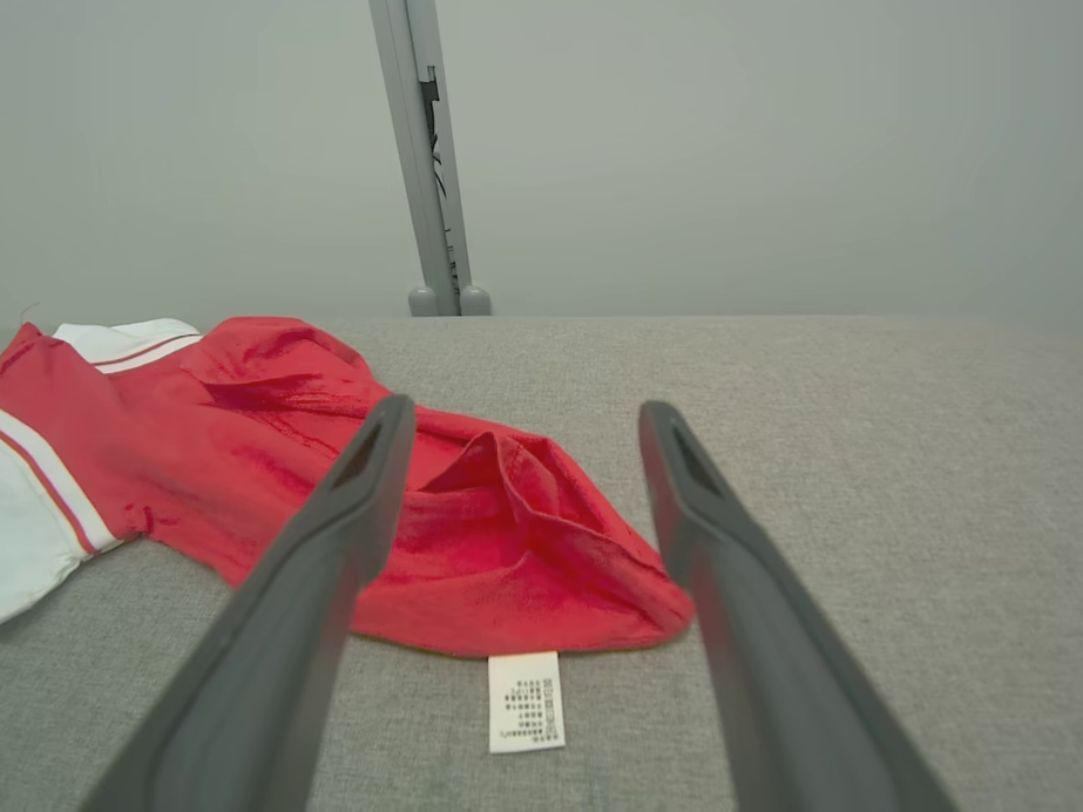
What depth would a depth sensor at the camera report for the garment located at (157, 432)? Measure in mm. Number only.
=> 268
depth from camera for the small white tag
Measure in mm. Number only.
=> 203
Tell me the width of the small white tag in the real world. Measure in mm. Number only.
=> 25
